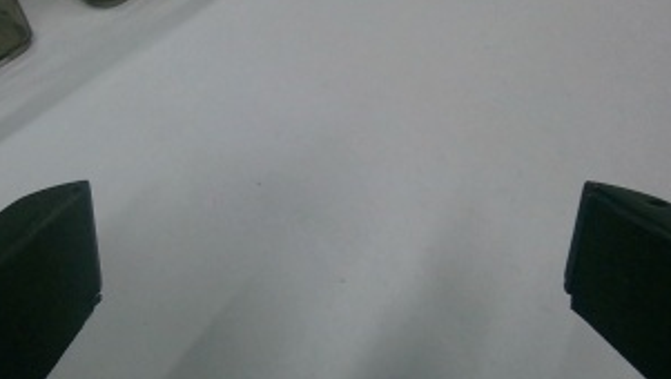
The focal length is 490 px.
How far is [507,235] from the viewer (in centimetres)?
15.5

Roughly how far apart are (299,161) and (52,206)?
94 millimetres

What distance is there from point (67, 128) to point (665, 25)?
258 millimetres

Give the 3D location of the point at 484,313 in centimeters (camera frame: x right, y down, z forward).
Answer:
(4.1, 3.4, 14.0)

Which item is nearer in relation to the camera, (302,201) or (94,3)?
(302,201)

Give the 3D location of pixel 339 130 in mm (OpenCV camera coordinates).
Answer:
(1, -21, 170)

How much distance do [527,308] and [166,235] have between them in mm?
105

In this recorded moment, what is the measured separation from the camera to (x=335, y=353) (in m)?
0.128

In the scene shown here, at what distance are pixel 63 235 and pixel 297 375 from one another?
0.071m

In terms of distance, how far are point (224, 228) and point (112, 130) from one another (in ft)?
0.180

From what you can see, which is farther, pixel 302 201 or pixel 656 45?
pixel 656 45

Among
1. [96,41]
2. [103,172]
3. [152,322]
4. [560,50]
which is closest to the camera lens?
[152,322]

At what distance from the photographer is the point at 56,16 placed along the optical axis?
0.608ft

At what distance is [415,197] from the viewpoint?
15.9cm

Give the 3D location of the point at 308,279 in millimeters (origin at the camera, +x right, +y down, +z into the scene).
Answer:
(-8, 25, 138)

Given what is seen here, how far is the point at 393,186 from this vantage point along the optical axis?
0.160 m

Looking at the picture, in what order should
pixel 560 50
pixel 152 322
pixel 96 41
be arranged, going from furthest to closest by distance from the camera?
1. pixel 560 50
2. pixel 96 41
3. pixel 152 322

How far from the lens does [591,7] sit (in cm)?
23.2

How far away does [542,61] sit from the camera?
206mm

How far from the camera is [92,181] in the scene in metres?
0.146

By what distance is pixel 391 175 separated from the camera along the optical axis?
0.162 metres

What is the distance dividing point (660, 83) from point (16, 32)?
0.253 meters

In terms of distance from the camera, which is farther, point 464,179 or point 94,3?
point 94,3
